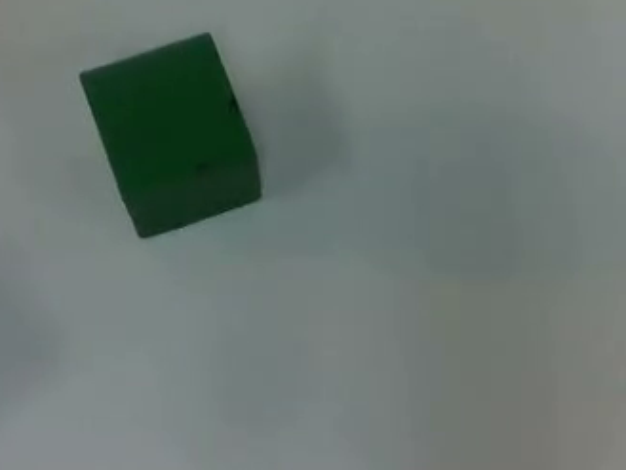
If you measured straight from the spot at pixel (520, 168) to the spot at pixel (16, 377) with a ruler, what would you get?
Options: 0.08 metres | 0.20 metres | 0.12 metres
0.20 metres

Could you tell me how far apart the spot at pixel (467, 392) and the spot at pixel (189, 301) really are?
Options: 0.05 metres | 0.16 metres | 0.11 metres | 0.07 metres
0.11 metres

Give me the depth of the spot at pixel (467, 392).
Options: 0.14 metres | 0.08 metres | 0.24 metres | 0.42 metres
0.42 metres

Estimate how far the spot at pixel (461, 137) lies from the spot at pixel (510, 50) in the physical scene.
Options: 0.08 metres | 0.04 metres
0.04 metres

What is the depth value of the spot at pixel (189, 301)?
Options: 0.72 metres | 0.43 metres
0.43 metres

